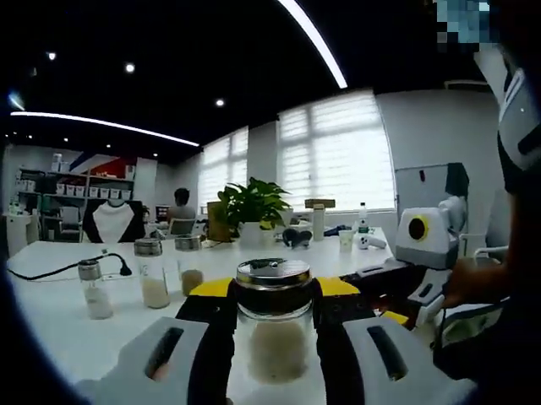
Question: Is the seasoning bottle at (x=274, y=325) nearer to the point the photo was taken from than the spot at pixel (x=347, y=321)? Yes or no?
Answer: no

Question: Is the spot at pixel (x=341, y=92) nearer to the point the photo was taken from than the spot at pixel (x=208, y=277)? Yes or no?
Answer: no

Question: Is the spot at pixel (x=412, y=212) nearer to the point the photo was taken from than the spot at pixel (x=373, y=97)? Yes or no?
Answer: yes

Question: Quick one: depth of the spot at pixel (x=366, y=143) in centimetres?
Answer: about 201.3 cm

